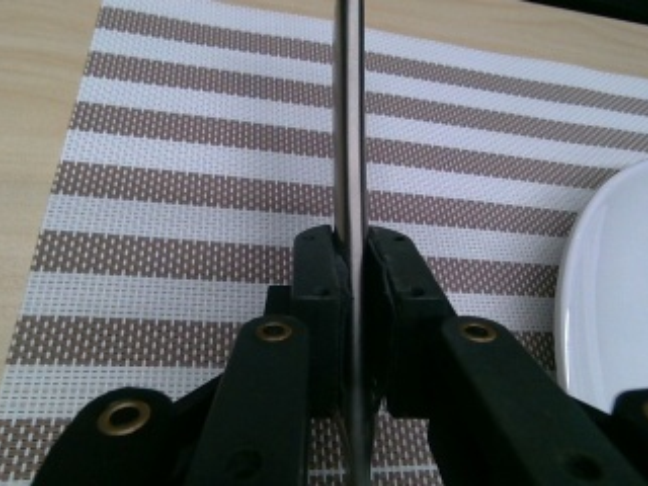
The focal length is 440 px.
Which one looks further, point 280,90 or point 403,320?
point 280,90

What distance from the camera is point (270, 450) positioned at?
1.95 inches

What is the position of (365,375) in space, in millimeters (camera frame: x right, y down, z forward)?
(8, 26, 87)

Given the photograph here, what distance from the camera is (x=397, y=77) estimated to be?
172mm

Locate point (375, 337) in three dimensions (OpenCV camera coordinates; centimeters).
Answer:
(1.0, 1.9, 8.8)

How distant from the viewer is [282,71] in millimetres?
159

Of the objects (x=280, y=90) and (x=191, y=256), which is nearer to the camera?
(x=191, y=256)

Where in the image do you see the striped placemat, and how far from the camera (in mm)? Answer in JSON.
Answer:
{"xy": [189, 173], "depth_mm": 130}

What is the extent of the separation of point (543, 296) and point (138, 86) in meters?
0.146

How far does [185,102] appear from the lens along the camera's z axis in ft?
0.466

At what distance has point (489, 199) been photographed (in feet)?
0.500

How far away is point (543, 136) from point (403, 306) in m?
0.134

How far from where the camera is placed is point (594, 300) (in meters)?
0.129

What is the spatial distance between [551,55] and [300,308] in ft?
0.645

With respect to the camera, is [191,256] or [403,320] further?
[191,256]

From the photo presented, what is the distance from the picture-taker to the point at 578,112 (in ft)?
0.620

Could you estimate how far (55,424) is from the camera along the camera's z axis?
0.302 ft

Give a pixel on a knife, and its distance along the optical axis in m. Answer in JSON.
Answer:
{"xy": [349, 122], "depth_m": 0.091}

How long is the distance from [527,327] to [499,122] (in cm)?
8.4
